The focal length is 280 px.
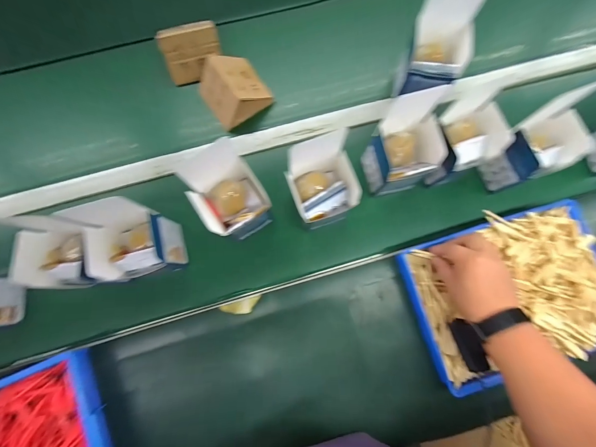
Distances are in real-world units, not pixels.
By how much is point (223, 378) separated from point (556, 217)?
62.9 centimetres

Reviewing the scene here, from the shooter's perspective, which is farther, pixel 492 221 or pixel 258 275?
pixel 258 275

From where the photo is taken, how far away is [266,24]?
1.930 ft

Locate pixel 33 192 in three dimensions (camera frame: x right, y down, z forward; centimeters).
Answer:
(-57.1, -6.7, 59.7)

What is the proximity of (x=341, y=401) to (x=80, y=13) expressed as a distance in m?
1.361

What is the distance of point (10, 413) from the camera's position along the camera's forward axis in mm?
399

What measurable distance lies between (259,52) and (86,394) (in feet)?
2.294

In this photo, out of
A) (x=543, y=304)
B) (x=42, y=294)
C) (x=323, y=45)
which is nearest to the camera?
(x=543, y=304)

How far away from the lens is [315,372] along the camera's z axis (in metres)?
0.489

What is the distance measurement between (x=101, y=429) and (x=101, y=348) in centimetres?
11.4

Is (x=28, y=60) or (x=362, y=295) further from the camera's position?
(x=28, y=60)

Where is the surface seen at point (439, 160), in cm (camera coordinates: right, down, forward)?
(21.5, -9.5, 41.9)

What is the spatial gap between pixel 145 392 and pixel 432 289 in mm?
496

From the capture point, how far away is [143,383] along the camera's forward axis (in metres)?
0.450

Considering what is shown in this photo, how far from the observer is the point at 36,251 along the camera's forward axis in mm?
393

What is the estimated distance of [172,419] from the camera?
43.8 cm

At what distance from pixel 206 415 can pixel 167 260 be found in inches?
10.35

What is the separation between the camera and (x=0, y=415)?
1.295 feet

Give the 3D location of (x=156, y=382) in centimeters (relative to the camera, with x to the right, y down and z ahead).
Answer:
(-23.1, 25.8, 44.9)

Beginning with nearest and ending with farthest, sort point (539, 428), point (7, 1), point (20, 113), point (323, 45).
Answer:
point (539, 428)
point (323, 45)
point (7, 1)
point (20, 113)

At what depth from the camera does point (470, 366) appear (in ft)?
1.222

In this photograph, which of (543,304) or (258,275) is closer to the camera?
(543,304)

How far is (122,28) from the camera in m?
1.075
